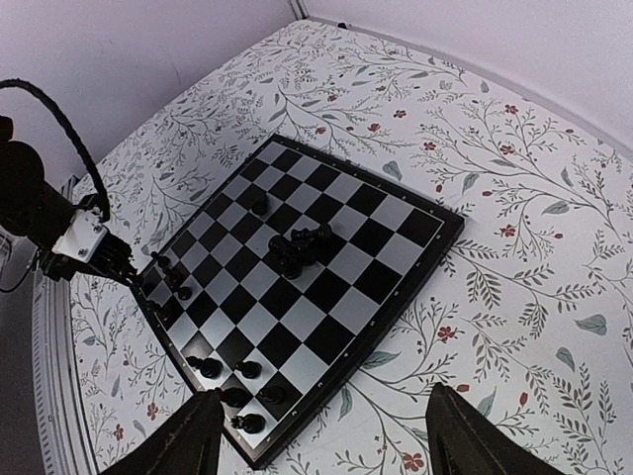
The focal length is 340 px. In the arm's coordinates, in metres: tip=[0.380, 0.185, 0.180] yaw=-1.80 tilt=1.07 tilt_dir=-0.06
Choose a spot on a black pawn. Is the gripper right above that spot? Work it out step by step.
Black pawn: at (251, 370)
Spot straight below the gripper: (391, 422)
Error right in the picture ~ -0.111 m
Error up in the picture ~ 0.048 m
Picture right, in the arm's axes = (cos(yaw), sin(yaw)) = (cos(-1.80), sin(-1.80)) = (-0.227, -0.974)
Picture up, in the arm's axes = (-sin(yaw), cos(yaw)) = (0.974, -0.227)
Move = error right * picture right + error up * picture up = -0.111 * (-0.227, -0.974) + 0.048 * (0.974, -0.227) = (0.072, 0.097) m
New position = tip + move = (0.380, 0.185) + (0.072, 0.097) = (0.452, 0.282) m
Length of the move = sqrt(0.072**2 + 0.097**2) = 0.121 m
Lined up (within 0.02 m)? 0.121 >= 0.02, so no
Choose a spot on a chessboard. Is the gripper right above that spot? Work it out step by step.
Chessboard: at (271, 324)
Spot straight below the gripper: (391, 422)
Error right in the picture ~ -0.096 m
Error up in the picture ~ 0.091 m
Picture right, in the arm's axes = (cos(yaw), sin(yaw)) = (cos(-1.80), sin(-1.80)) = (-0.227, -0.974)
Picture up, in the arm's axes = (-sin(yaw), cos(yaw)) = (0.974, -0.227)
Move = error right * picture right + error up * picture up = -0.096 * (-0.227, -0.974) + 0.091 * (0.974, -0.227) = (0.110, 0.073) m
New position = tip + move = (0.380, 0.185) + (0.110, 0.073) = (0.490, 0.258) m
Length of the move = sqrt(0.110**2 + 0.073**2) = 0.132 m
Lined up (within 0.02 m)? 0.132 >= 0.02, so no
